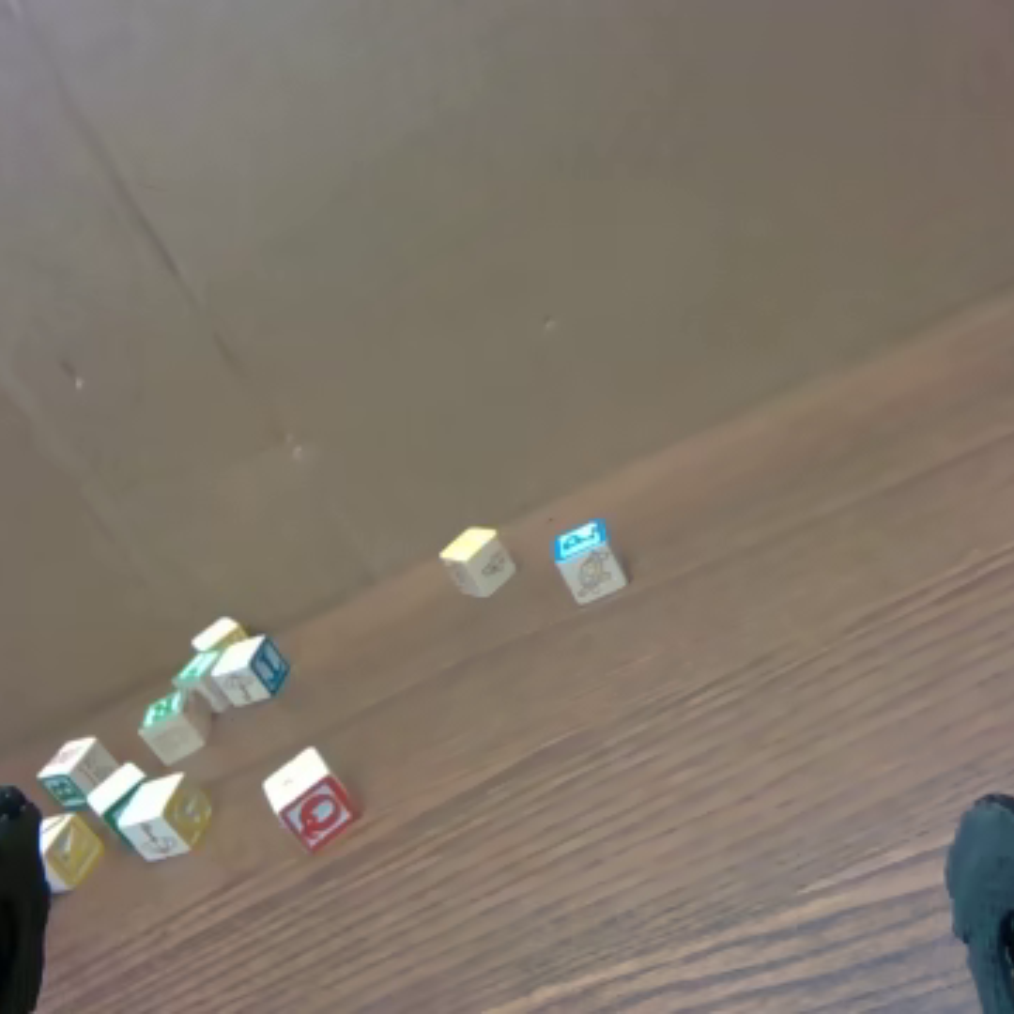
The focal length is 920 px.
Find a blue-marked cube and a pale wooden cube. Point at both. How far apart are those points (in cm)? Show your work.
Blue-marked cube: pixel (254, 666), depth: about 57.5 cm
Pale wooden cube: pixel (167, 815), depth: about 46.7 cm
Difference across the image: about 5.9 cm
Depth difference = 57.5 - 46.7 = 10.8 cm
Straight-line distance = sqrt(difference across the image^2 + depth difference^2) = sqrt(5.9^2 + 10.8^2) = 12.3 cm
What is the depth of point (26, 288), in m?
0.575
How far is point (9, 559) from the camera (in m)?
0.656
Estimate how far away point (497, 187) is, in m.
0.561
